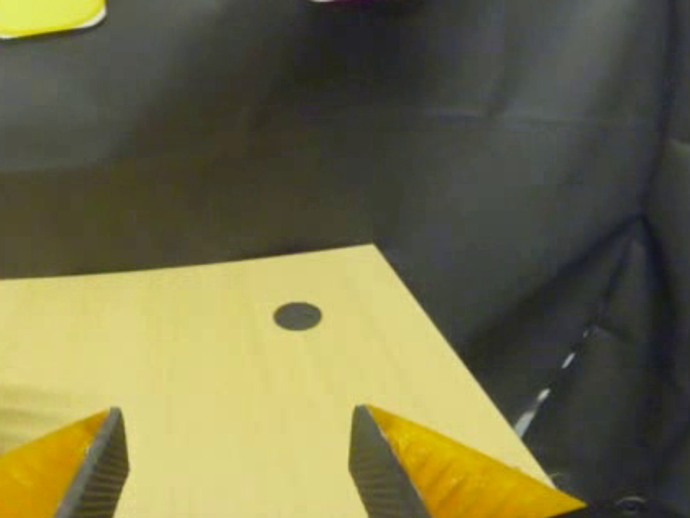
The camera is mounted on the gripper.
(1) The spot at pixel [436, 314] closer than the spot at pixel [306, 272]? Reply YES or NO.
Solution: NO
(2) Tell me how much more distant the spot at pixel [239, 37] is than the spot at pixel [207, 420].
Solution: 9 cm
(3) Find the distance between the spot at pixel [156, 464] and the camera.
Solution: 38 cm
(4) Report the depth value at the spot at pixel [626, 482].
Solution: 81 cm
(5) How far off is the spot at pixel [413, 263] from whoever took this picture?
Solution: 75 cm
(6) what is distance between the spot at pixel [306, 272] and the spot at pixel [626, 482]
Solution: 77 cm
